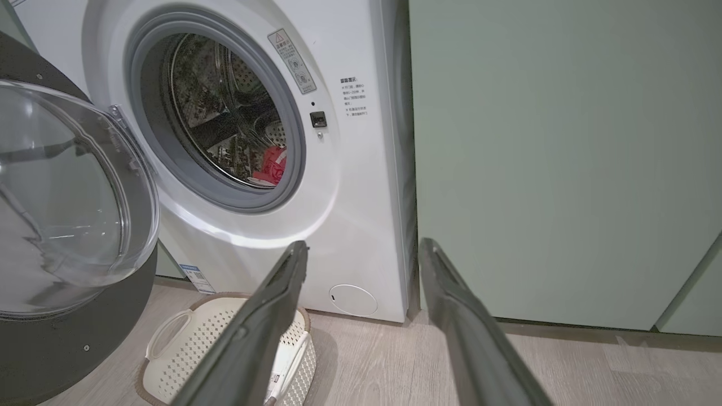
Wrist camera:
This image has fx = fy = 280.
The surface at (633, 370) is less than 80 cm from camera, true? Return a boolean.
True

Estimate depth: the surface at (461, 66). Measure in centimetres.
31.0 cm

Judging from the image, how far is the surface at (461, 66) from the surface at (188, 315)? Measure in centimetres.
67.4 cm

what is distance of the surface at (294, 133) to the camera
Measure in centimetres.
42.1 cm

Which is further into the scene, the surface at (381, 318) or the surface at (344, 196)?
The surface at (381, 318)

How much more distant than the surface at (632, 52) is the surface at (188, 315)? Measure in centimetres.
30.9 cm

For the log: distance between the surface at (633, 370) and the surface at (344, 196)? Measure in centimetres.
64.1 cm

How far is the surface at (632, 52) away from the surface at (294, 133)? Measure in centimetres.
41.4 cm

